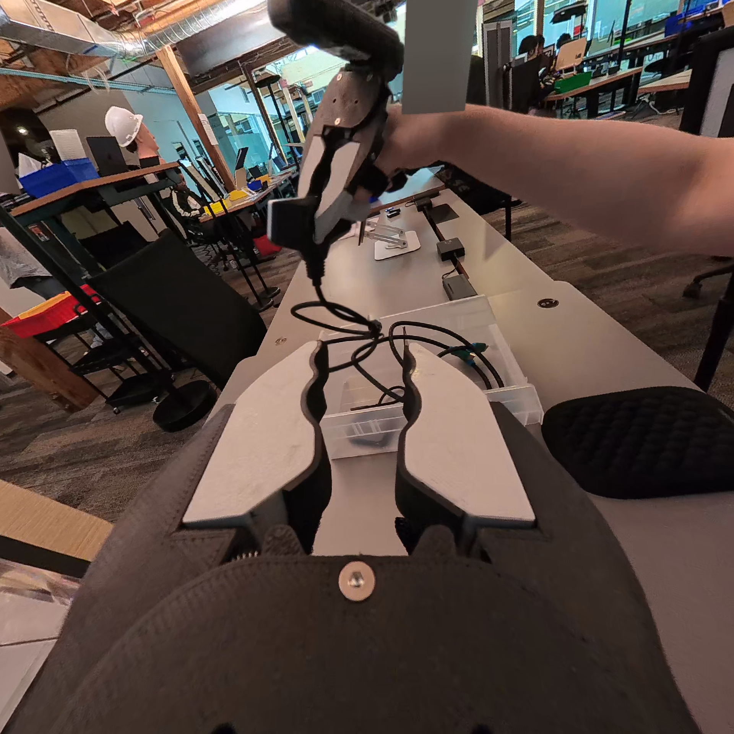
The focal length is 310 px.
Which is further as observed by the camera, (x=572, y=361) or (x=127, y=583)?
(x=572, y=361)

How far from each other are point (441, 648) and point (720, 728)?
1.071ft

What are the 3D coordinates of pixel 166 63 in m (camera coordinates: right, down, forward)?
(-2.937, -4.451, 4.519)

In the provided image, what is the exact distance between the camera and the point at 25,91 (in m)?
4.52

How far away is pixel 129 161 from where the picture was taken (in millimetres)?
2261

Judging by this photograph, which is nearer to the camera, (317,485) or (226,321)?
(317,485)

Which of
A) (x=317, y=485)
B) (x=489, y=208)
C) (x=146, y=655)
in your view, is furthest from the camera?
(x=489, y=208)

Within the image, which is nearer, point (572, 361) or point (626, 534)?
point (626, 534)

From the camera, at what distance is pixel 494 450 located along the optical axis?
0.253 feet

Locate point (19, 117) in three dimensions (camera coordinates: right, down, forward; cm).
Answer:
(-562.4, -404.0, 498.7)

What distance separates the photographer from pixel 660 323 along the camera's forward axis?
1400mm

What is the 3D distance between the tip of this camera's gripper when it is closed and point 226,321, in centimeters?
96.8

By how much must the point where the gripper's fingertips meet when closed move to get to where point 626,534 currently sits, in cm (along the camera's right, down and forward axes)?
(24.1, 16.5, 14.2)

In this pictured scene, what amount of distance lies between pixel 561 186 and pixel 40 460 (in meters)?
3.01

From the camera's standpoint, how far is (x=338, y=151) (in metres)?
0.29

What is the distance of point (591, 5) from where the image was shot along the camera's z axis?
4.26 m

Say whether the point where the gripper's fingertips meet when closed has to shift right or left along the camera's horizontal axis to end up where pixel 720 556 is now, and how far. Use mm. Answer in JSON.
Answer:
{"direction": "right", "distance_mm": 295}

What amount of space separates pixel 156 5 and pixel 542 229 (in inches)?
228.31

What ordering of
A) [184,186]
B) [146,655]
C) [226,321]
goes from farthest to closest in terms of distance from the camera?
[184,186], [226,321], [146,655]

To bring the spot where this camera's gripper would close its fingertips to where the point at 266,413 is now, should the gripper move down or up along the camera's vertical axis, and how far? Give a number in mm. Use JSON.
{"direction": "down", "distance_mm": 23}

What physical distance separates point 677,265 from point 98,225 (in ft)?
15.50

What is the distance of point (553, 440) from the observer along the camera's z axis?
0.36 m

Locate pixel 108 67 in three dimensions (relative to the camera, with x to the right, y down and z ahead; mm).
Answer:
(-3942, -4567, 4701)

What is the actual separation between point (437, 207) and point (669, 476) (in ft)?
4.57

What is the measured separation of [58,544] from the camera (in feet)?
0.76

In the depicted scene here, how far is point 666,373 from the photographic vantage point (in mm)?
399

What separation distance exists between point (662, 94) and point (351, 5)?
590.8cm
